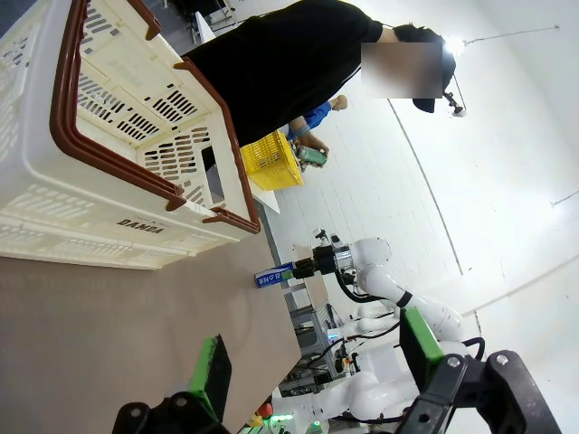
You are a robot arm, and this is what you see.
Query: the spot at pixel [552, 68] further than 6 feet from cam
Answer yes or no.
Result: yes
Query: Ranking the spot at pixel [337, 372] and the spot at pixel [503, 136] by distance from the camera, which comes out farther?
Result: spot at pixel [503, 136]
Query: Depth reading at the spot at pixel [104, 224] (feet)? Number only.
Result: 0.9
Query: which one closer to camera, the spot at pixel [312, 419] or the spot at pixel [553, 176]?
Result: spot at pixel [312, 419]
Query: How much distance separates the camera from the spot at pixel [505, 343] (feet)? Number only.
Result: 12.7
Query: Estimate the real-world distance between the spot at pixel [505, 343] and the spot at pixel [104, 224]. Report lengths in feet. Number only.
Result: 16.6
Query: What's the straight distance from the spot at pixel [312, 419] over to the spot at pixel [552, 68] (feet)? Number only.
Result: 19.7
